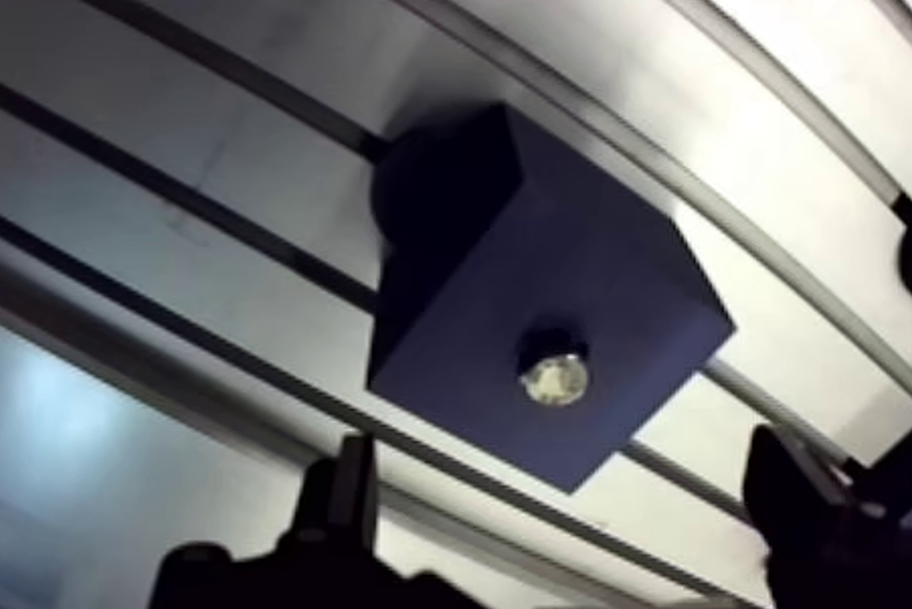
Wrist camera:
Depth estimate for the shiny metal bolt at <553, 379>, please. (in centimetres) 20.3
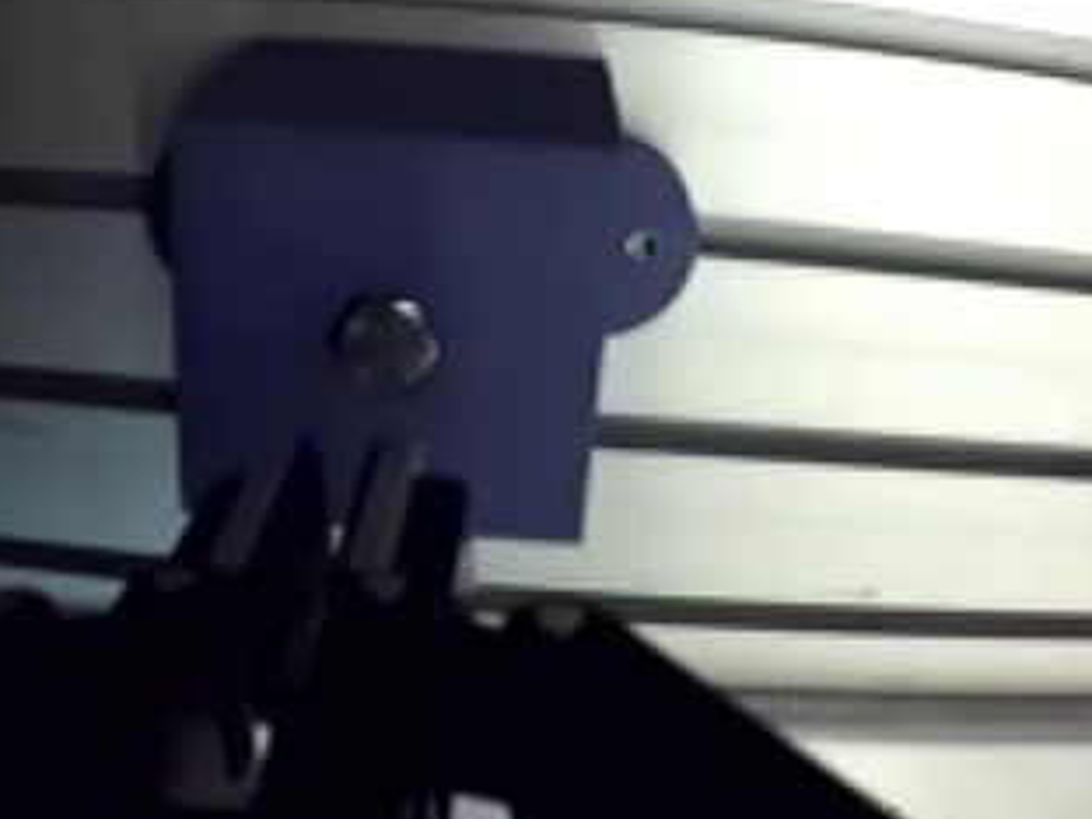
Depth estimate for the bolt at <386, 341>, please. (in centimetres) 22.4
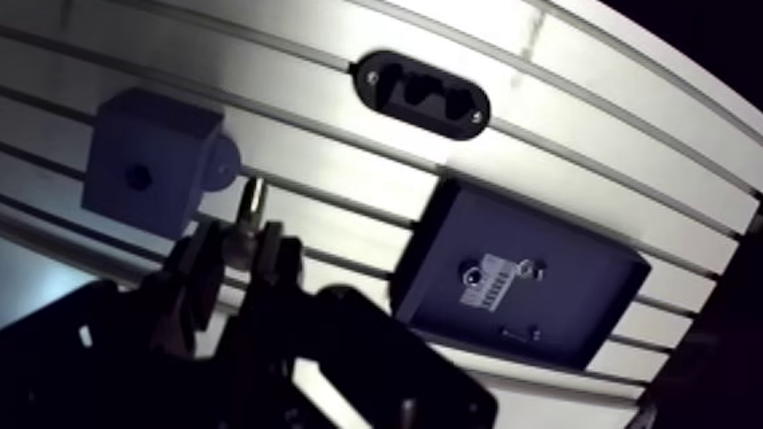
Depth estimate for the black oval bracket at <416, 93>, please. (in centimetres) 33.5
